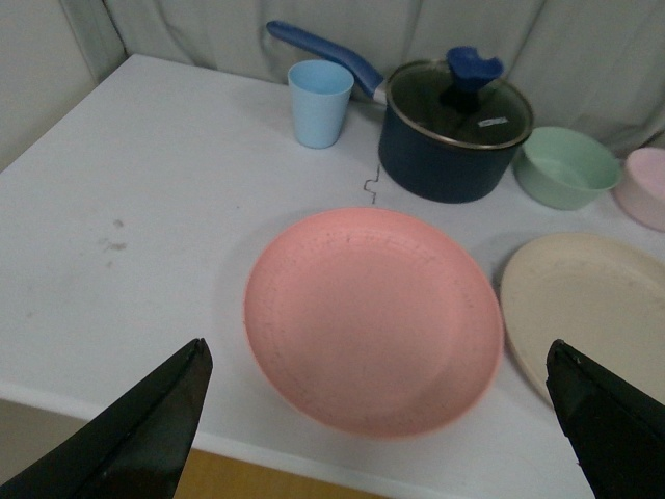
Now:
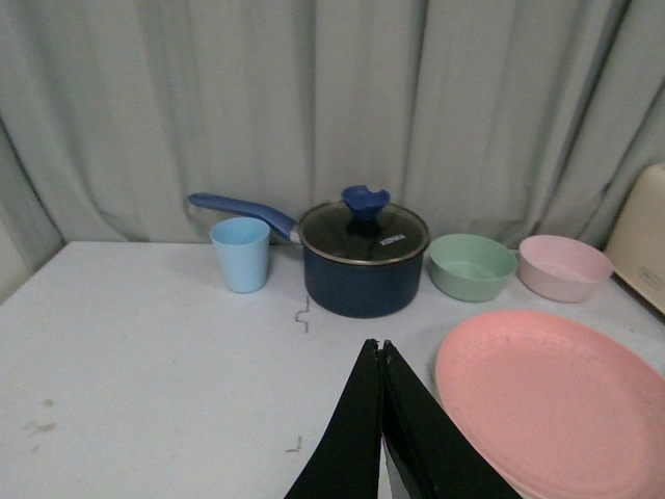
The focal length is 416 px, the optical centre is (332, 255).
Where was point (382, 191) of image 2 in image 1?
[495, 60]
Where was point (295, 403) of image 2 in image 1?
[353, 274]
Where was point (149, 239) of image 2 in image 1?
[215, 66]
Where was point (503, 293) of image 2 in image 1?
[590, 206]
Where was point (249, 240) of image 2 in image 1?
[330, 90]
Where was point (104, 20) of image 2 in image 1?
out of view
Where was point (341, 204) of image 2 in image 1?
[441, 66]
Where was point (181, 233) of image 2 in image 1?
[251, 66]
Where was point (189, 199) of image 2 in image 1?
[267, 26]
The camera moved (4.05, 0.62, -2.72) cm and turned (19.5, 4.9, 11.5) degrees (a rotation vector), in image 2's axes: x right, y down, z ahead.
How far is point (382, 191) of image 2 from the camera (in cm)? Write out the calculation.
Match in image 1: (495, 60)
Lens distortion: small
Without the rotation = (495, 60) rotated by (-19.5, -4.9, -11.5) degrees = (418, 195)
Parallax in x = 418 − 382 = 36 px
Pixels from centre = 418 − 332 = 86 px
Depth = (focal length × move right − pixels from centre × move ahead) / parallax = (416 × 4.05 − 86 × (-2.72)) / 36 = (1684.8 − (-233.92)) / 36 = 1918.72 / 36 = 53.3 cm
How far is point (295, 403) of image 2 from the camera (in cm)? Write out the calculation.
Match in image 1: (353, 274)
Lens distortion: small
Without the rotation = (353, 274) rotated by (-19.5, -4.9, -11.5) degrees = (336, 422)
Parallax in x = 336 − 295 = 41 px
Pixels from centre = 336 − 332 = 4 px
Depth = (focal length × move right − pixels from centre × move ahead) / parallax = (416 × 4.05 − 4 × (-2.72)) / 41 = (1684.8 − (-10.88)) / 41 = 1695.68 / 41 = 41.4 cm
